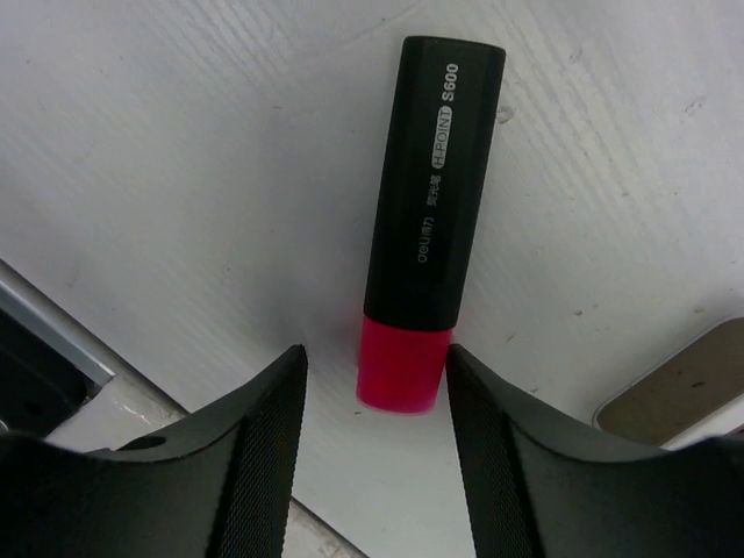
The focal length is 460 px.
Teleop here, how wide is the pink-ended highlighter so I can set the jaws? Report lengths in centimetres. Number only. 2.5
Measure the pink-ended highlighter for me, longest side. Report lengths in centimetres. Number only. 10.2
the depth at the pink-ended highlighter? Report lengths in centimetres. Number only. 10.0
